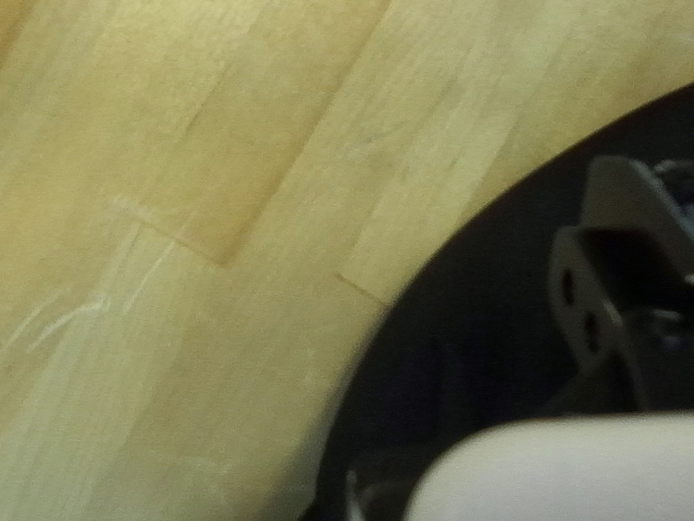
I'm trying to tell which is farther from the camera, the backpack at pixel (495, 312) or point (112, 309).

The backpack at pixel (495, 312)

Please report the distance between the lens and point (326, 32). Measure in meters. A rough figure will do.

0.21 m

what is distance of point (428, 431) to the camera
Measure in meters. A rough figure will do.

0.24 m

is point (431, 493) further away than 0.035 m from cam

Yes

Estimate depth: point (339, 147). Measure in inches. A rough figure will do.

9 in

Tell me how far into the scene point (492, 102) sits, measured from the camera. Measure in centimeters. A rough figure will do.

24 cm

